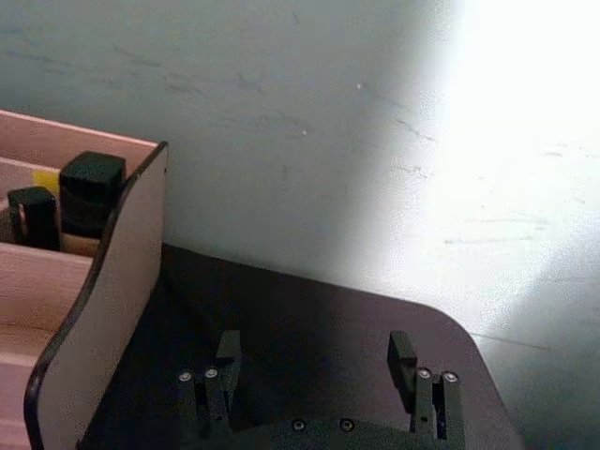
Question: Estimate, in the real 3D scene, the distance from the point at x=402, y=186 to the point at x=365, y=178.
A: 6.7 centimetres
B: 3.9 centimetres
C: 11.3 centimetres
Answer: B

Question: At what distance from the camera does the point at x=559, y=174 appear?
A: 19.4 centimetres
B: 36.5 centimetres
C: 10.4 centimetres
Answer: B

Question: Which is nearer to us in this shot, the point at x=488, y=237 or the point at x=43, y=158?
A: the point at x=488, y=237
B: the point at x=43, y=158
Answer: B

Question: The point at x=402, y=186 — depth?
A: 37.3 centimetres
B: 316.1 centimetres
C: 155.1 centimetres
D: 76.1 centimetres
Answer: A

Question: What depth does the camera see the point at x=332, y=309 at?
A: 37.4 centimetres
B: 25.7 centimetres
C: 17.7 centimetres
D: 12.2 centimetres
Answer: A

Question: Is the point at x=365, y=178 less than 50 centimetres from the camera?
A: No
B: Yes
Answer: B

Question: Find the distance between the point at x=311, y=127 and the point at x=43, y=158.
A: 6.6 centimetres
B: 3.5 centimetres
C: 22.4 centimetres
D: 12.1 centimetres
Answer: C

